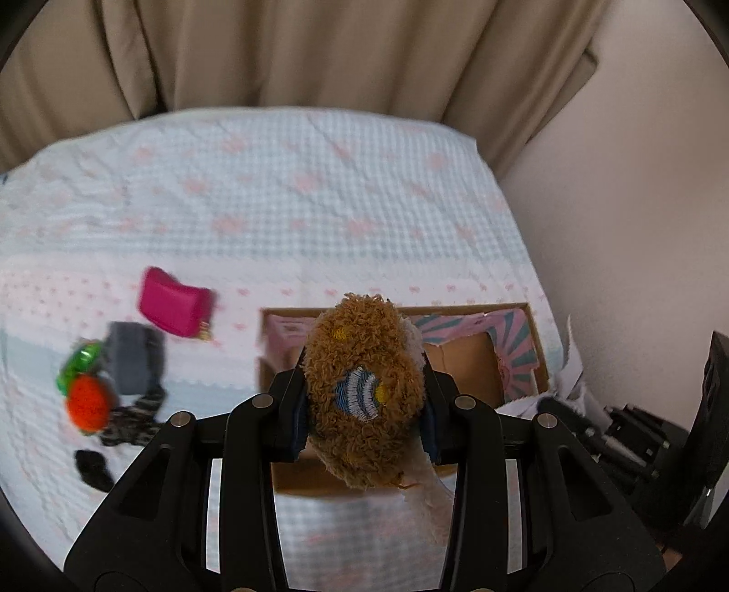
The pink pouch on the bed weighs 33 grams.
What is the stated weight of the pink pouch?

33 grams

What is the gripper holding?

A fuzzy brown item

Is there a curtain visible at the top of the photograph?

Yes, a beige curtain hangs behind the bed.

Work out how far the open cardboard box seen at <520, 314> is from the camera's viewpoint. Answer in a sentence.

The open cardboard box seen at <520, 314> has a depth from the camera of 31.5 centimetres.

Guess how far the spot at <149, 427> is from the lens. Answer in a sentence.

Seen from the camera, the spot at <149, 427> lies at a depth of 22.8 centimetres.

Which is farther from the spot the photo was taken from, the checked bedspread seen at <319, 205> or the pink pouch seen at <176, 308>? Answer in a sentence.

Between the checked bedspread seen at <319, 205> and the pink pouch seen at <176, 308>, the greater distance from the camera belongs to the checked bedspread.

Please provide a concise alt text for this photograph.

A robotic gripper works above a bed on which an open box and several small items have been placed.

